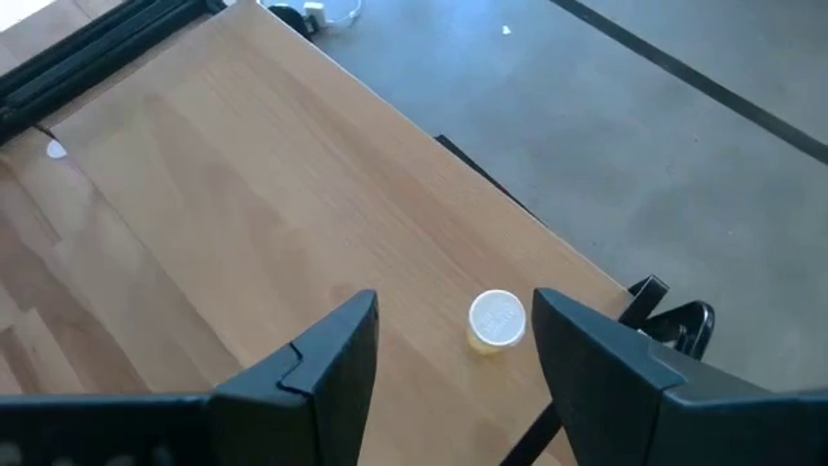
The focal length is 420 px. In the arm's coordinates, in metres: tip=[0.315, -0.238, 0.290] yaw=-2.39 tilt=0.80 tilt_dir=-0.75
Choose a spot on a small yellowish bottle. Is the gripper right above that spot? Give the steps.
Small yellowish bottle: at (498, 321)
Spot straight below the gripper: (456, 374)
Gap right in the picture ≈ 0.019 m
Gap up in the picture ≈ 0.016 m
Picture right, in the arm's axes = (cos(yaw), sin(yaw)) = (cos(-2.39), sin(-2.39)) = (-0.731, -0.683)
Picture up, in the arm's axes = (-sin(yaw), cos(yaw)) = (0.683, -0.731)
Move = gap right · picture right + gap up · picture up = 0.019 · (-0.731, -0.683) + 0.016 · (0.683, -0.731) = (-0.003, -0.025) m
New position = tip + move = (0.315, -0.238) + (-0.003, -0.025) = (0.312, -0.263) m
Length of the move = √((-0.003)² + (-0.025)²) = 0.025 m
Lined up (within 0.02 m)? 0.025 ≥ 0.02, so no
